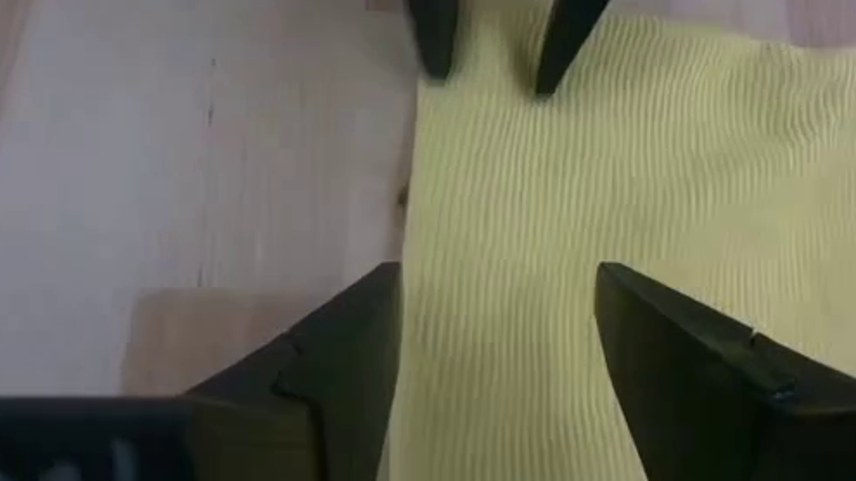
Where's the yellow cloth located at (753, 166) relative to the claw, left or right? Right.
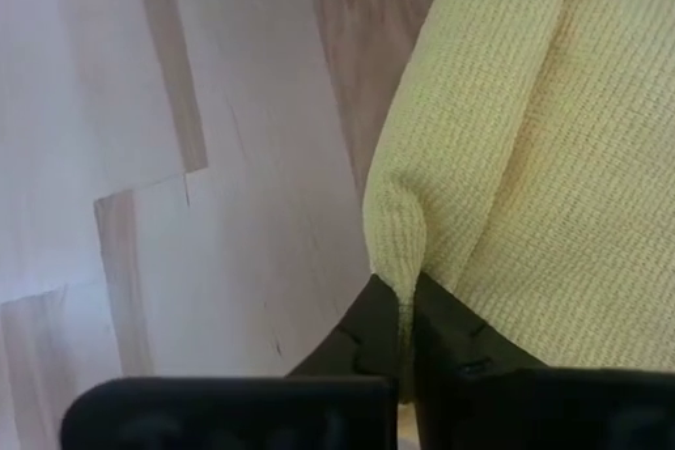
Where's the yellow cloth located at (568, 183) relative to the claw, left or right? Right.
